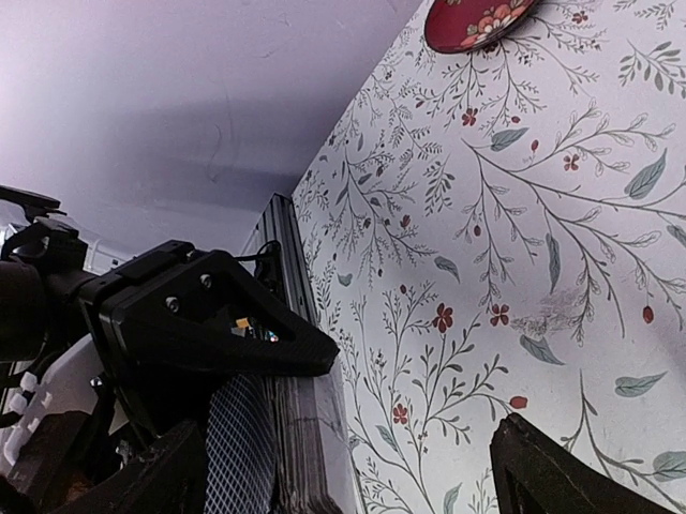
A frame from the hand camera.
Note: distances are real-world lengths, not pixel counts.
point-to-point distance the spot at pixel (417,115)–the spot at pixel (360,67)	228 millimetres
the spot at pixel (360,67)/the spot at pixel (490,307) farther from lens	the spot at pixel (360,67)
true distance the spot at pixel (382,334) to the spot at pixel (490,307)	103 millimetres
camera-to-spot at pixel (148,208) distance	588 millimetres
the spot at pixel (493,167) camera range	240 millimetres
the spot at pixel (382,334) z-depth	290 millimetres
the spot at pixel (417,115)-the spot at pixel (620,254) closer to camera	the spot at pixel (620,254)
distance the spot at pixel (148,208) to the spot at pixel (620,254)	664 millimetres
